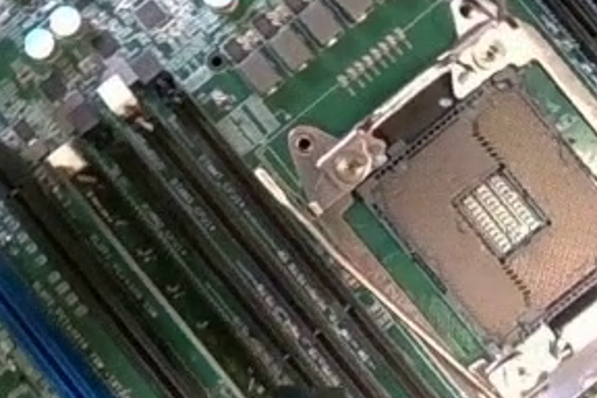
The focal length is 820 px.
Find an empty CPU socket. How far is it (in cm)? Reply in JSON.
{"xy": [498, 204], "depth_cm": 21.6}
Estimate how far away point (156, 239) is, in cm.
22.0
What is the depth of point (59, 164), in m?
0.203
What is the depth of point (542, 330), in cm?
21.3
